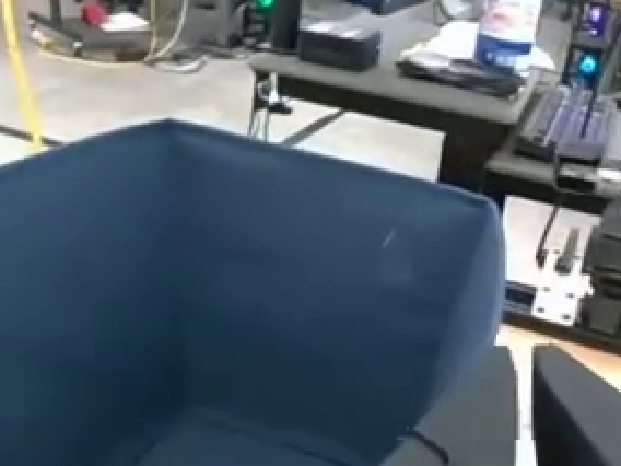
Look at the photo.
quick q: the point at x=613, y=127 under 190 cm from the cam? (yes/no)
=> yes
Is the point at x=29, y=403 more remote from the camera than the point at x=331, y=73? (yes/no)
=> no
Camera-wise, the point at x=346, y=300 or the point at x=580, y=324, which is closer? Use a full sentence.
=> In the comparison between the point at x=346, y=300 and the point at x=580, y=324, the closer to the camera is the point at x=346, y=300.
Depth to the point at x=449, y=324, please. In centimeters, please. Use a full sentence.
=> The camera's distance to the point at x=449, y=324 comes out to 50 cm.
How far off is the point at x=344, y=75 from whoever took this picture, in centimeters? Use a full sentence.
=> Looking through the camera, the point at x=344, y=75 is about 119 cm away.
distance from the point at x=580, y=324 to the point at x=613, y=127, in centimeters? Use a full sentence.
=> The actual distance between the point at x=580, y=324 and the point at x=613, y=127 is close to 59 cm.
